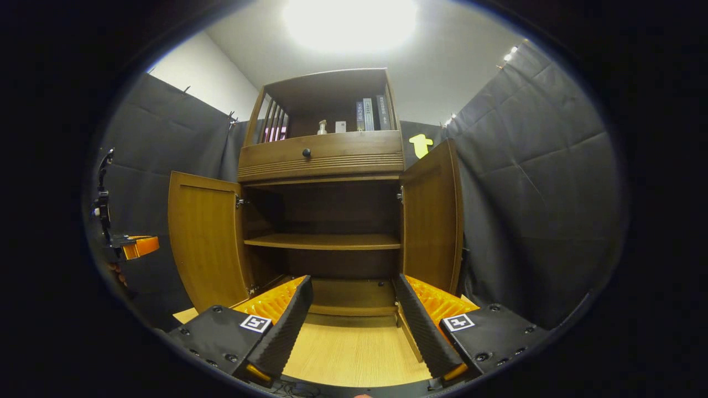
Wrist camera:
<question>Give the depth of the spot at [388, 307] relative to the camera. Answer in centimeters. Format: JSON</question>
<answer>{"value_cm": 56.0}</answer>
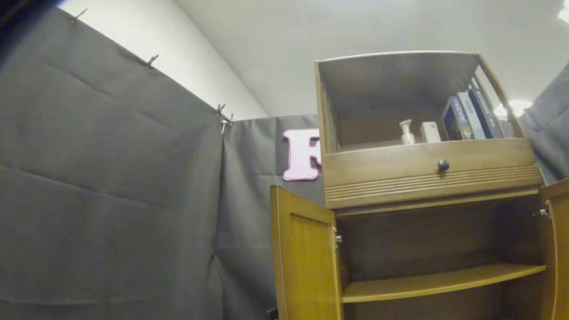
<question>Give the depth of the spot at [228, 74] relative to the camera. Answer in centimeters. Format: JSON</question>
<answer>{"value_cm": 253.7}</answer>
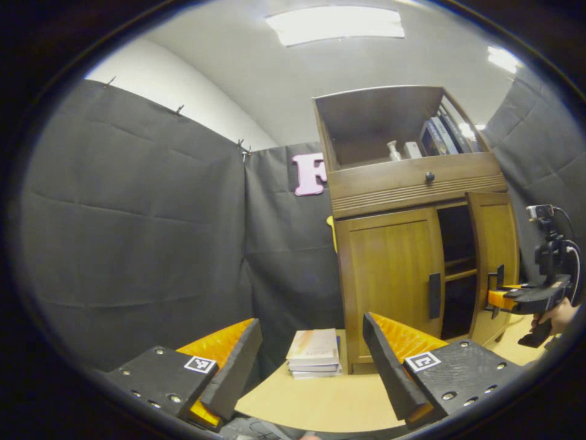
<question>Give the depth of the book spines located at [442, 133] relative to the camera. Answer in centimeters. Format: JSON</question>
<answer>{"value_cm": 54.0}</answer>
